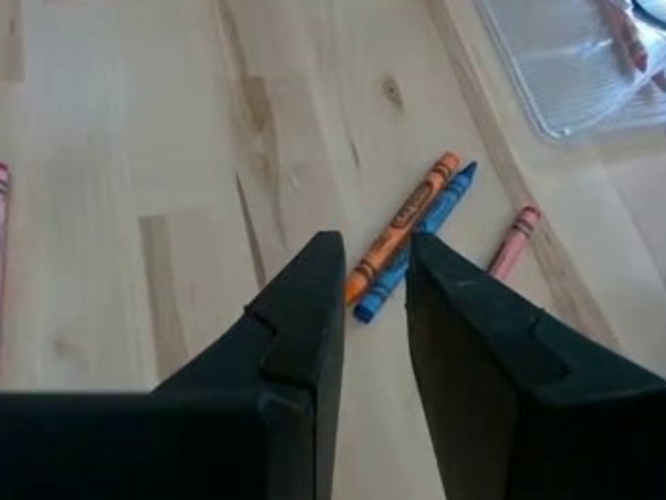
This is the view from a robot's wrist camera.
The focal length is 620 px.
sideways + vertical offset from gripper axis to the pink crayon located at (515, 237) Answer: Right by 7.3 cm, then down by 7.0 cm.
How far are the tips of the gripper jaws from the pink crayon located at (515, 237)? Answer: 17.7 cm.
